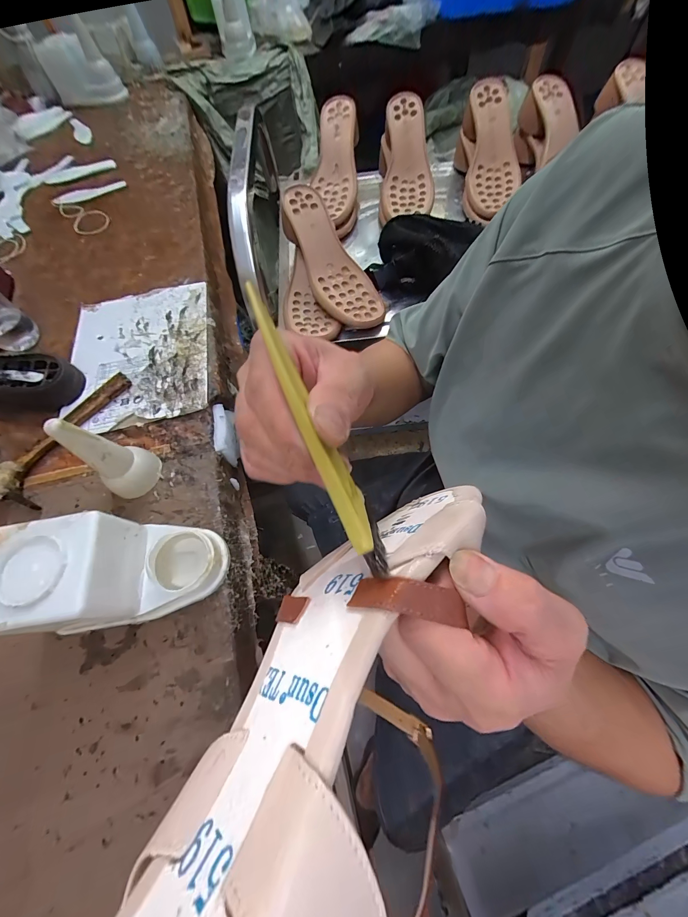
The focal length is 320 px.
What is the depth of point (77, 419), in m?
0.478
